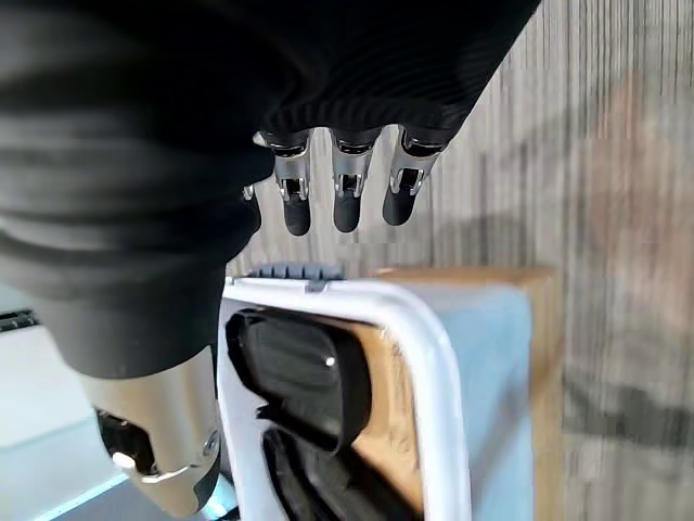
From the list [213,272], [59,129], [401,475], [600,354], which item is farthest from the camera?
[600,354]

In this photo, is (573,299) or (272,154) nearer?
(272,154)

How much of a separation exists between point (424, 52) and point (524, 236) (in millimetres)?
620

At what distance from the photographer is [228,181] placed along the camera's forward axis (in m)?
0.06

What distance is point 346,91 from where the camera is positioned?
2.85 inches

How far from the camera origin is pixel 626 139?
0.47m

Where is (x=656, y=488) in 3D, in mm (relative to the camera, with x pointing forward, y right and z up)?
(532, 518, -336)

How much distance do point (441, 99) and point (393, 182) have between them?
7.6 centimetres

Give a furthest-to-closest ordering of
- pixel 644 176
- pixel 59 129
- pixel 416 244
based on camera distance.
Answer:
pixel 416 244, pixel 644 176, pixel 59 129

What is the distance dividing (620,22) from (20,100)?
664 mm

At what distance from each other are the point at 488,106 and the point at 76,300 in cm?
68.7

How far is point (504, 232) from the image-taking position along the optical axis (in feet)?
2.04

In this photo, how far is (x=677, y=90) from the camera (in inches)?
16.62

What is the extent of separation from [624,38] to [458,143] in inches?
10.14

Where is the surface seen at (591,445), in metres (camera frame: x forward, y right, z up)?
(0.591, 0.451, -0.291)

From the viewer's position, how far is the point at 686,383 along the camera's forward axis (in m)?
0.48

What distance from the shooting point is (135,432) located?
0.242ft

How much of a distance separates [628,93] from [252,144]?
616mm

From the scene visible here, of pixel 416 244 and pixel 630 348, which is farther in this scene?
pixel 416 244

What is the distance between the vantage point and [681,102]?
1.385 ft

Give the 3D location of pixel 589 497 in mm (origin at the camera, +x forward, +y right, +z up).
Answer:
(614, 467, -398)

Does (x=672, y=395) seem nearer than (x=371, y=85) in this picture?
No

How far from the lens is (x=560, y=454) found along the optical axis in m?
0.58
